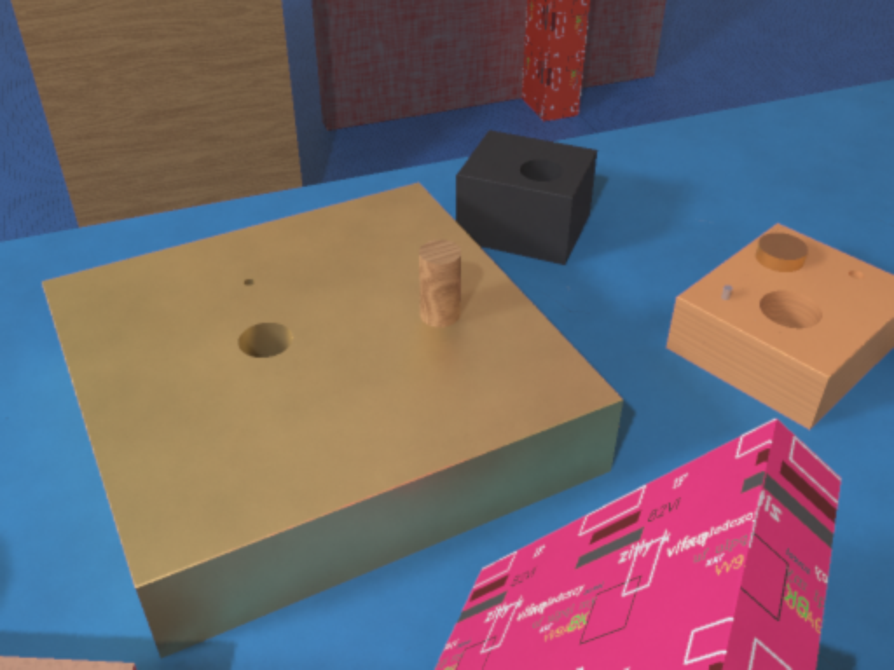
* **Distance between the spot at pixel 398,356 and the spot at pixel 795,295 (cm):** 20
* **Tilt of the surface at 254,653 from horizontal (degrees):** 0
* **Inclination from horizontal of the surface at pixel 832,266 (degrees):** 0
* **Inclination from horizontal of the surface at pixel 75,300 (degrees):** 0
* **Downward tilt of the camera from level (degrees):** 40
